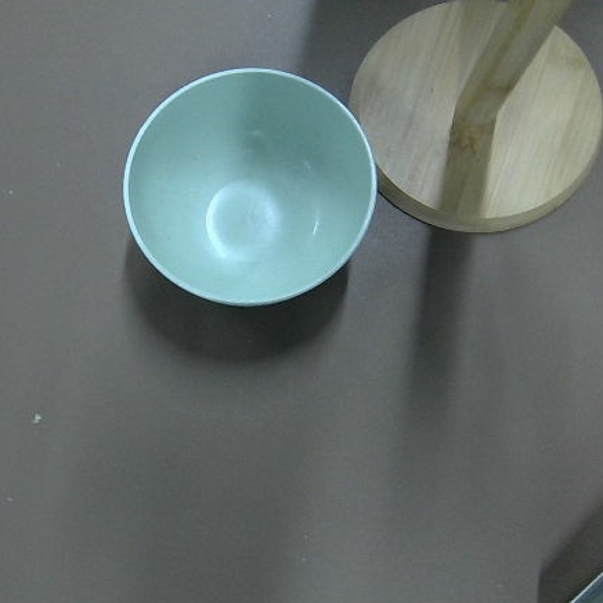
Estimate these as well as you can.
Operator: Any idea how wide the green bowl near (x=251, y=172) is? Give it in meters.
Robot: I'd say 0.133 meters.
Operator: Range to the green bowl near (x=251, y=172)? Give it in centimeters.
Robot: Its depth is about 38.6 centimeters.
